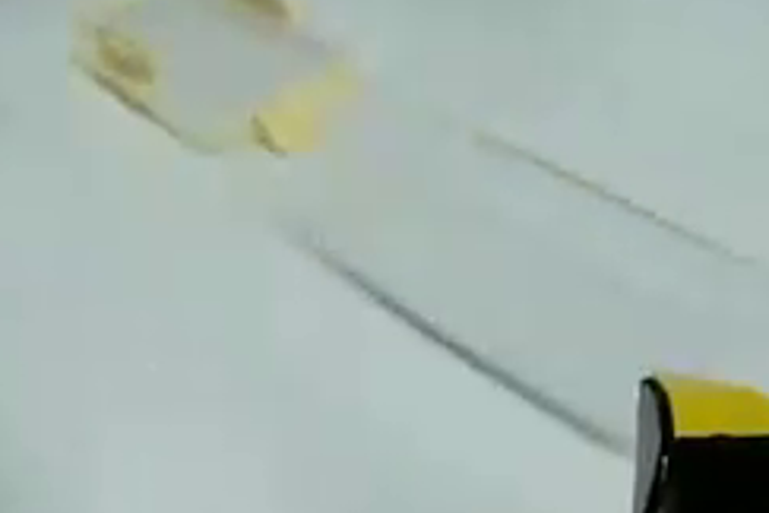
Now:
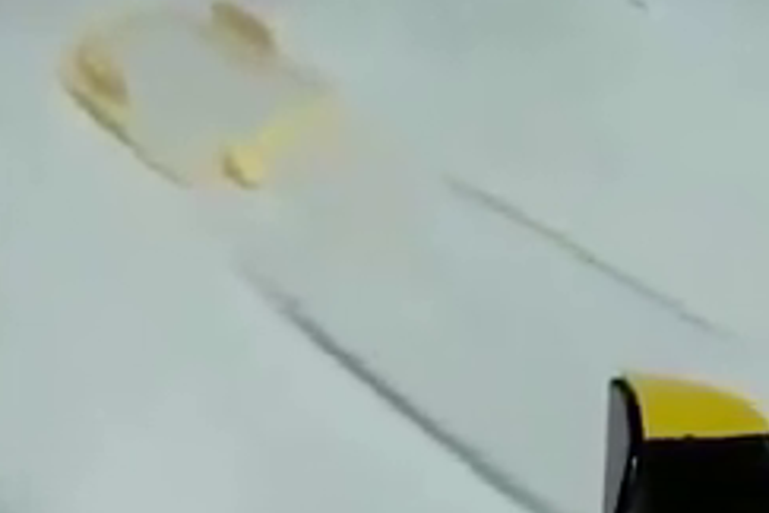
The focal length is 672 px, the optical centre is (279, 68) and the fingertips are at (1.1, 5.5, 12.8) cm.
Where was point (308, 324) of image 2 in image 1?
[352, 275]
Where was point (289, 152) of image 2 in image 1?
[317, 116]
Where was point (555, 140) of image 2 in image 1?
[569, 91]
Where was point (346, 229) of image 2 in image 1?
[381, 186]
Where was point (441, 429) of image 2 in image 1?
[490, 364]
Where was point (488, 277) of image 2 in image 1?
[523, 223]
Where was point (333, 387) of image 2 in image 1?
[379, 334]
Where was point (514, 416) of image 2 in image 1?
[563, 351]
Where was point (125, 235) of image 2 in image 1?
[167, 210]
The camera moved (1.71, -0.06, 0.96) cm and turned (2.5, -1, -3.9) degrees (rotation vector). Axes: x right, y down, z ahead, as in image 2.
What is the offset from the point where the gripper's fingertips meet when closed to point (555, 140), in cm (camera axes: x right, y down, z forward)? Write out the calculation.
Match in image 1: (569, 91)
Lens distortion: significant, but it mostly cancels in the depth
Without the rotation = (569, 91) rotated by (-2.5, 1, 3.9) degrees = (581, 141)
Parallax in x = 581 - 555 = 26 px
Pixels from centre = 581 - 279 = 302 px
Depth = (focal length × move right - pixels from centre × move ahead) / parallax = (672 × 1.71 - 302 × 0.96) / 26 = (1149.12 - 289.92) / 26 = 859.2 / 26 = 33.0 cm
Right of the camera ≈ 14.5 cm
Down from the camera ≈ 3.8 cm
Offset = (right, down, depth) - fingertips = (14.5, 3.8, 33.0) - (1.1, 5.5, 12.8) = (13.4, -1.7, 20.2) cm
Between the fingers? no
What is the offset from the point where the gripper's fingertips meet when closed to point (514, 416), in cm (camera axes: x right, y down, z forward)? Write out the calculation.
Match in image 1: (563, 351)
Lens distortion: significant, but it mostly cancels in the depth
Without the rotation = (563, 351) rotated by (-2.5, 1, 3.9) degrees = (561, 408)
Parallax in x = 561 - 514 = 47 px
Pixels from centre = 561 - 279 = 282 px
Depth = (focal length × move right - pixels from centre × move ahead) / parallax = (672 × 1.71 - 282 × 0.96) / 47 = (1149.12 - 270.72) / 47 = 878.4 / 47 = 18.7 cm
Right of the camera ≈ 7.6 cm
Down from the camera ≈ 11.3 cm
Offset = (right, down, depth) - fingertips = (7.6, 11.3, 18.7) - (1.1, 5.5, 12.8) = (6.5, 5.8, 5.9) cm
Between the fingers? no
